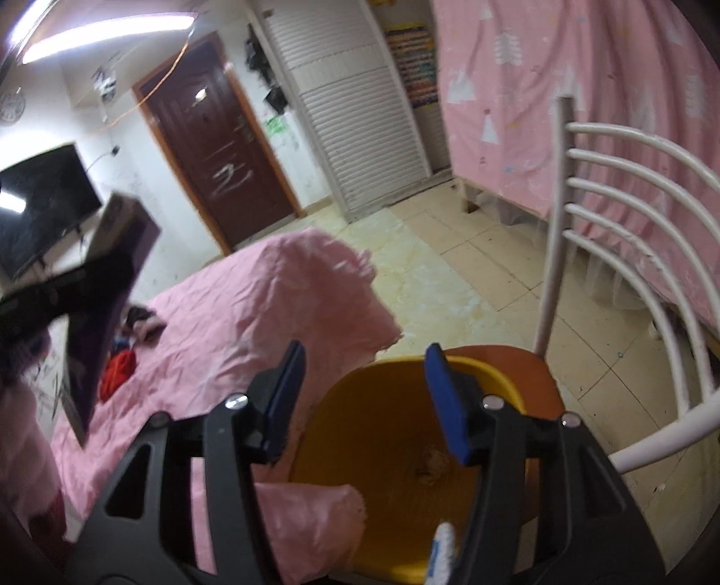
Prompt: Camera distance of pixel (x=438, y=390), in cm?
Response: 9.5 cm

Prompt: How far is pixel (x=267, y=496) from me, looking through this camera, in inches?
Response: 5.0 in

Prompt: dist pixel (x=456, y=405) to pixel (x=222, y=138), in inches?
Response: 104.3 in

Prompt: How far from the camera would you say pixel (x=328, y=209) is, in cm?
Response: 246.6 cm

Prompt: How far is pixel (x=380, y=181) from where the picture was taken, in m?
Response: 1.976 m

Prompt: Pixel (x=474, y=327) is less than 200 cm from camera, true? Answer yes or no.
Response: yes

